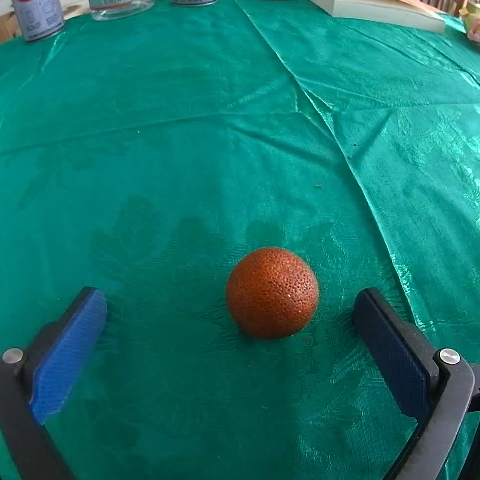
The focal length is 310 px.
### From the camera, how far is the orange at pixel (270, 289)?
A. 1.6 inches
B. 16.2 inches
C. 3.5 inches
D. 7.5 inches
C

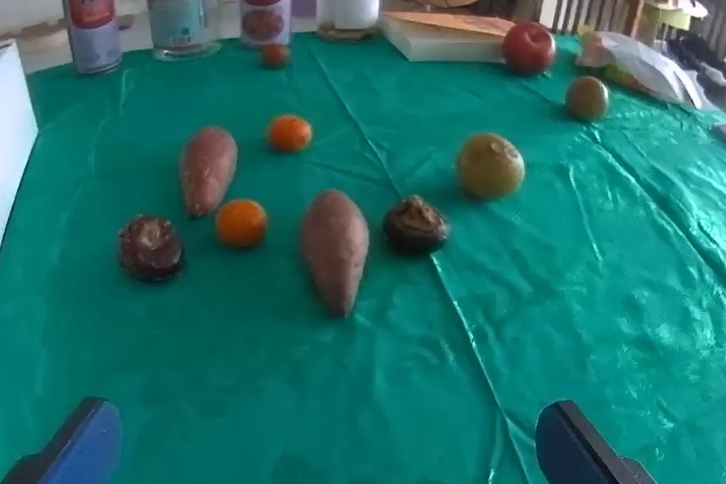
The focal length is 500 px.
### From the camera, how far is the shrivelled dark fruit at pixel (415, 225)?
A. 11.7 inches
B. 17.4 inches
A

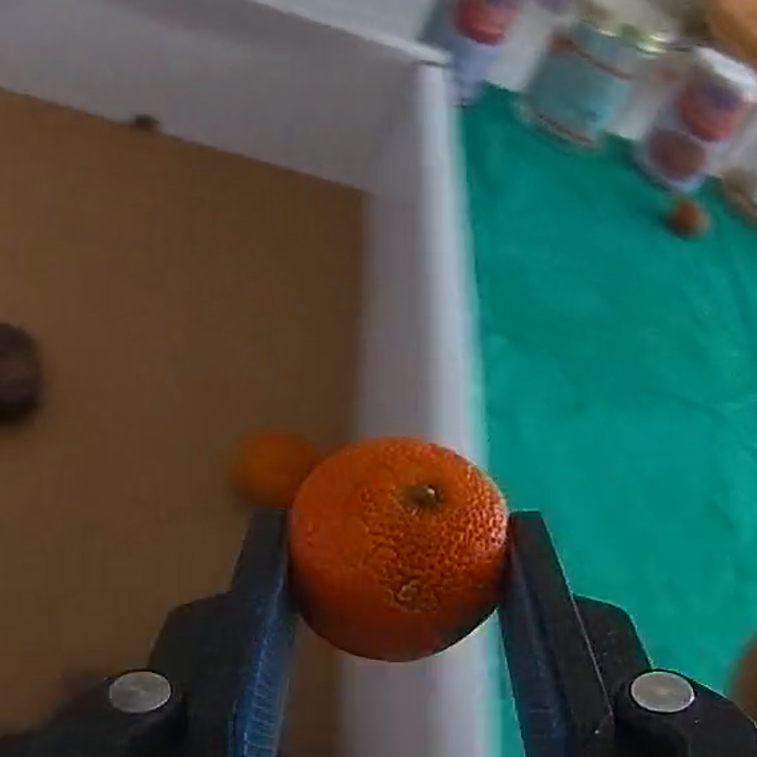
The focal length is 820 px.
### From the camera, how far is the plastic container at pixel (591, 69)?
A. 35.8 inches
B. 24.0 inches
B

